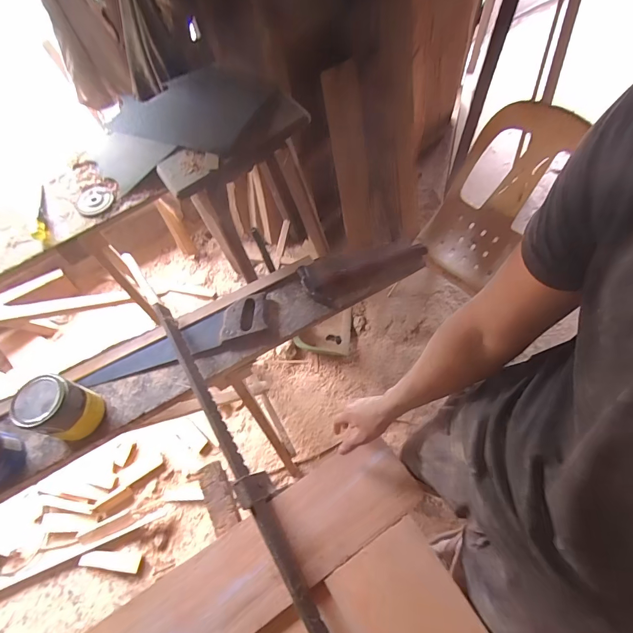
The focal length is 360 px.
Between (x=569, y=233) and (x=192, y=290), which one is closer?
(x=569, y=233)

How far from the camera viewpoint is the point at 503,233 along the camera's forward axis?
4.306ft

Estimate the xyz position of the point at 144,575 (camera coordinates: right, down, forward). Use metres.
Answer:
(-0.571, 0.859, 1.187)

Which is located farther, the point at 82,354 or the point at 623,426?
the point at 82,354

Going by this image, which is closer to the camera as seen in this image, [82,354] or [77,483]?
[77,483]

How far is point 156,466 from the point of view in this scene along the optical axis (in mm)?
1326

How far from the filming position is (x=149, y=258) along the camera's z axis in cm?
176.5

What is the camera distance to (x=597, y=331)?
0.841ft

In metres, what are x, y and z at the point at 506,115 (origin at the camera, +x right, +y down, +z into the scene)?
(0.579, -0.613, 1.092)

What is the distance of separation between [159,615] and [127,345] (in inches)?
20.98

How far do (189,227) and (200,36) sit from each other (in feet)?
2.763

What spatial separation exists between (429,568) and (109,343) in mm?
1692

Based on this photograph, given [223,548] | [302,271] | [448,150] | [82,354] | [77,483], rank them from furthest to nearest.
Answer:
1. [448,150]
2. [82,354]
3. [77,483]
4. [302,271]
5. [223,548]

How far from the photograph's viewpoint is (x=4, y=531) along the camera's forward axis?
1.227 meters

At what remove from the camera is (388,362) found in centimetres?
149.3

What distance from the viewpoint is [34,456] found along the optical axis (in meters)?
0.738

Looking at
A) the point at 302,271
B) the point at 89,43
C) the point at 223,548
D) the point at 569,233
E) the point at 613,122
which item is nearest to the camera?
the point at 613,122

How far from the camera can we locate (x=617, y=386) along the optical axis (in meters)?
0.238

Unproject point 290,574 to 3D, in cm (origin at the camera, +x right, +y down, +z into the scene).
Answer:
(-4.1, 41.3, 57.3)

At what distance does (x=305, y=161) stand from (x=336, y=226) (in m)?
0.372

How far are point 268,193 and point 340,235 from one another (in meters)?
0.401

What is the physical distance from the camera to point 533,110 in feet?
3.629

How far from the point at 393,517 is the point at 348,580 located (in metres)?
0.122
